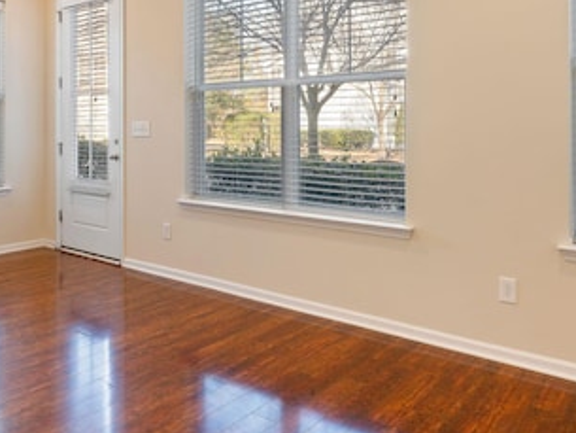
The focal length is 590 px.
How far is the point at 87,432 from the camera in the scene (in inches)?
90.4

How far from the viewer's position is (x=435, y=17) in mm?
3127

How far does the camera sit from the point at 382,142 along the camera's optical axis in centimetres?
346

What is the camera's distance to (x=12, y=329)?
335 cm

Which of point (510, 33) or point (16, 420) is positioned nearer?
point (16, 420)

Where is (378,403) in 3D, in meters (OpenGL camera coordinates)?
(0.37, -0.77, -2.65)

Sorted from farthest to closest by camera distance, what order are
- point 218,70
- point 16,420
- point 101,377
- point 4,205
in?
point 4,205
point 218,70
point 101,377
point 16,420

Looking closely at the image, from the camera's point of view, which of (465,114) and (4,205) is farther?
(4,205)

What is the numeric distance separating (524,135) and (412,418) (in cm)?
142

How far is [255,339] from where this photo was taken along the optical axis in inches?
132

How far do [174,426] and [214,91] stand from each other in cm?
251

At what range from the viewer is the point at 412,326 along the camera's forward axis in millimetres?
3427

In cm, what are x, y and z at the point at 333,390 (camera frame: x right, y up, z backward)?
(19, -75, -276)

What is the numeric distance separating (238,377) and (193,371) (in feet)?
0.73

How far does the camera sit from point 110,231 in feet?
16.2

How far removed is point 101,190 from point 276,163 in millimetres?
1831

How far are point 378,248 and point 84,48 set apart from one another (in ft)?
10.5

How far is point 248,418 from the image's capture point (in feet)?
8.11

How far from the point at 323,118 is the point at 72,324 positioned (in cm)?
195

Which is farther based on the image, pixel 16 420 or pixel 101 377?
pixel 101 377

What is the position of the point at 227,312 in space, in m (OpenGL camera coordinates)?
(-0.39, -0.59, -3.78)

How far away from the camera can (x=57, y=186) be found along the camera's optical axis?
17.5 feet

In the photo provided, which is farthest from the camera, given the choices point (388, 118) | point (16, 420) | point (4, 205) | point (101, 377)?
point (4, 205)
